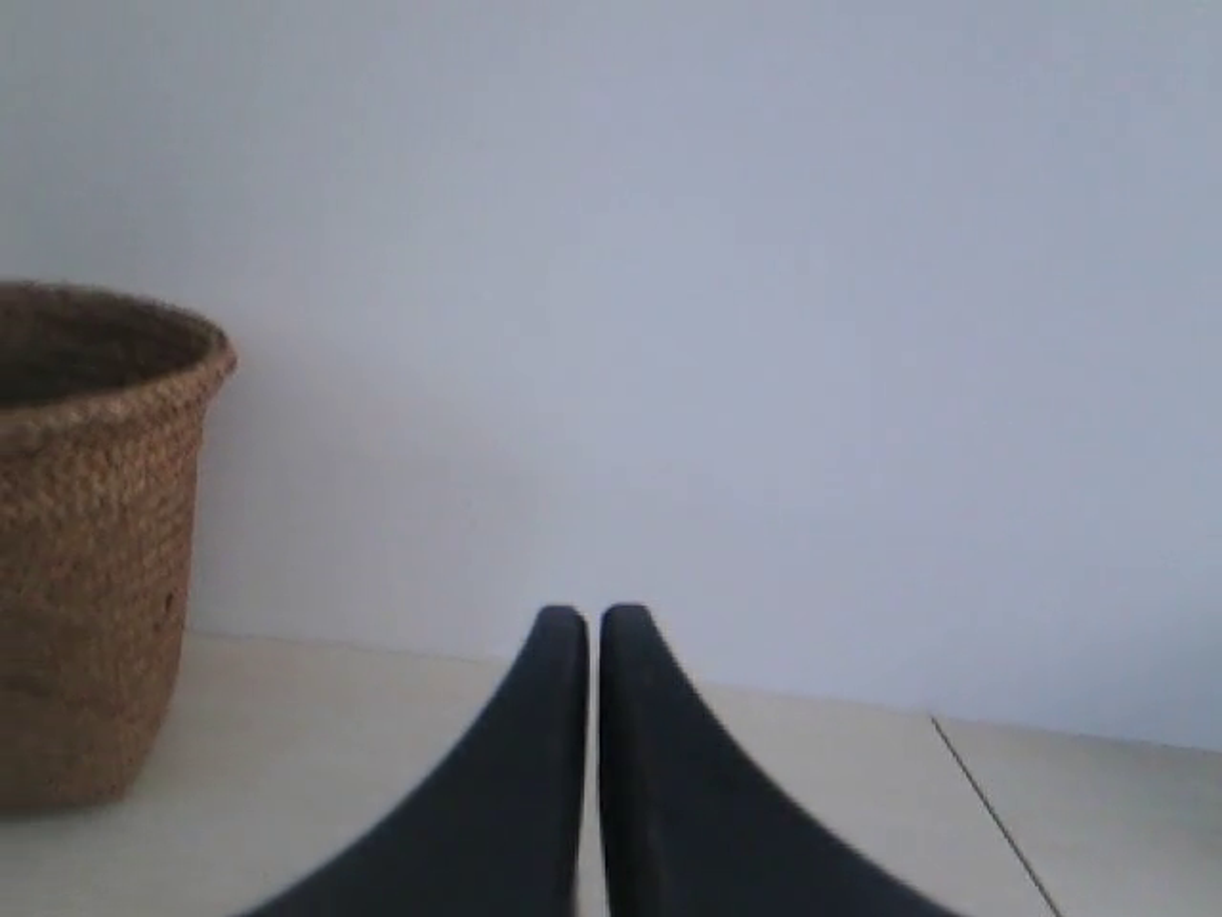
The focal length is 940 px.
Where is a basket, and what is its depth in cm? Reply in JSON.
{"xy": [86, 545], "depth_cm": 46.3}
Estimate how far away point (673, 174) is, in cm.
58.3
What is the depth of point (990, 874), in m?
0.578
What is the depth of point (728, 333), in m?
0.620
